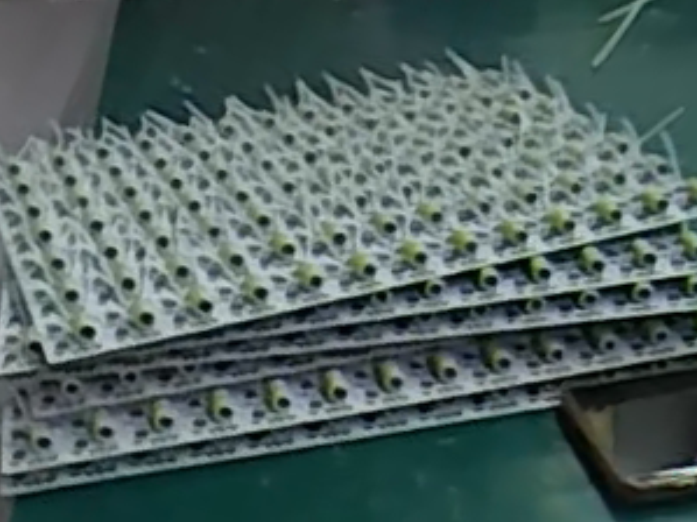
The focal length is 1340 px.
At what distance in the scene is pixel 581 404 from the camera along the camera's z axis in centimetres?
52.5

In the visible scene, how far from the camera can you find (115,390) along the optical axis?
1.714ft

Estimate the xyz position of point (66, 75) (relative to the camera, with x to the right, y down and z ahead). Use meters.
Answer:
(-0.271, -0.178, 1.302)

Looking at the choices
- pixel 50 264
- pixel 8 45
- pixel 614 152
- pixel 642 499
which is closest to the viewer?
pixel 642 499

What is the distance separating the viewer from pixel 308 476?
50.3cm

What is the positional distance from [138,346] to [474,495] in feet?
0.456

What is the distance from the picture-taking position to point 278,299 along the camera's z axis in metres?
0.528

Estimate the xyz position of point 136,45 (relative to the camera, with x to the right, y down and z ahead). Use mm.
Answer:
(-192, -195, 1228)

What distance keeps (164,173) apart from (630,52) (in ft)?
1.457

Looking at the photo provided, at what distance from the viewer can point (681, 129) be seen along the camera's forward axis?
917 millimetres

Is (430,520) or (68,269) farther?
(68,269)

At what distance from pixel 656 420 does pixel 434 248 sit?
114 millimetres

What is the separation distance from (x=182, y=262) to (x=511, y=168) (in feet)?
0.529

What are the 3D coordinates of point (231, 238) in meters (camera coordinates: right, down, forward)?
(-0.050, -0.009, 0.578)

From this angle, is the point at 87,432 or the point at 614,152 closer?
the point at 87,432

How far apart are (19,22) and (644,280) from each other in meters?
0.909

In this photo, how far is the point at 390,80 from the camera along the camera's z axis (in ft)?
2.490

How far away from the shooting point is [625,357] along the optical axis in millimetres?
536

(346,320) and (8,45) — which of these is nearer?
(346,320)

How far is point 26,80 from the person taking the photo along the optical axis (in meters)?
1.334

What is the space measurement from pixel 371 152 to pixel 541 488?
23.0 cm

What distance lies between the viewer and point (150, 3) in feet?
3.968

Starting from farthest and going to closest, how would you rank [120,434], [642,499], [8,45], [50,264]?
[8,45] → [50,264] → [120,434] → [642,499]
